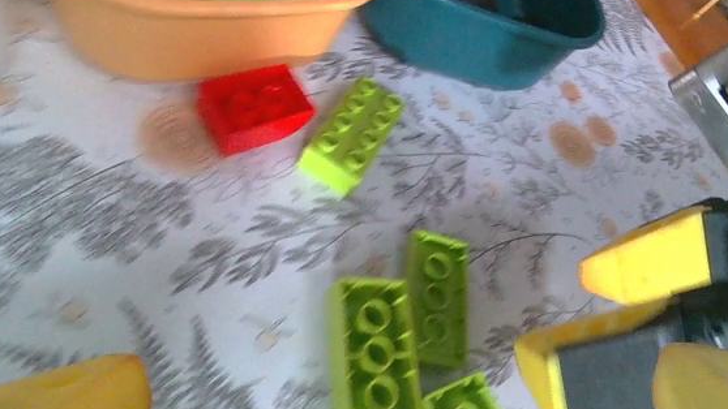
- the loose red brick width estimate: 0.036m.
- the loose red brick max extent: 0.051m.
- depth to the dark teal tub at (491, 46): 0.308m.
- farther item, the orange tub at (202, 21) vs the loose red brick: The loose red brick.
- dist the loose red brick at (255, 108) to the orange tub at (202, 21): 0.047m.
